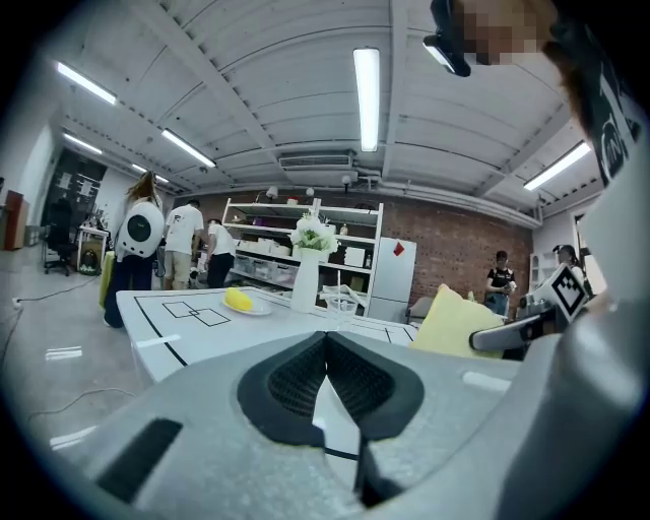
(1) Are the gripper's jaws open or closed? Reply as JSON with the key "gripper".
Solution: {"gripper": "closed"}
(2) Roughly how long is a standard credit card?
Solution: About 8.5 centimetres
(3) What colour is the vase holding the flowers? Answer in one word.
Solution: White
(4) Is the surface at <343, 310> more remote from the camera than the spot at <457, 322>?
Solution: Yes
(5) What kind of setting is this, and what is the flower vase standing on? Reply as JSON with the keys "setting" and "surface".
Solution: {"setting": "indoor workshop or lab", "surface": "table"}
